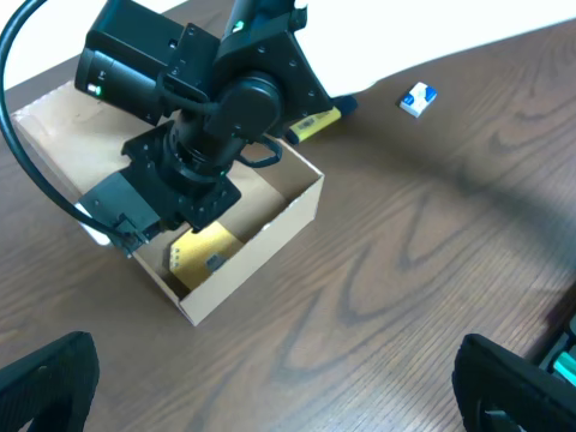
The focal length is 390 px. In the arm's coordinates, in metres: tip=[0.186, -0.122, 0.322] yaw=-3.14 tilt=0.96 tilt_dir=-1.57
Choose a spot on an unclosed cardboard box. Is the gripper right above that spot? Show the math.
Unclosed cardboard box: at (76, 131)
Where the gripper would land: (265, 411)
Gap right in the picture ≈ -0.222 m
Gap up in the picture ≈ 0.278 m
Picture right, in the arm's axes = (cos(yaw), sin(yaw)) = (cos(-3.14), sin(-3.14)) = (-1.000, -0.002)
Picture up, in the arm's axes = (-sin(yaw), cos(yaw)) = (0.002, -1.000)
Move = gap right * picture right + gap up * picture up = -0.222 * (-1.000, -0.002) + 0.278 * (0.002, -1.000) = (0.223, -0.278) m
Goal = tip + move = (0.186, -0.122) + (0.223, -0.278) = (0.409, -0.400) m
Distance to move = sqrt(0.223^2 + (-0.278)^2) = 0.356 m
Lined up (within 0.02 m)? 0.356 >= 0.02, so no
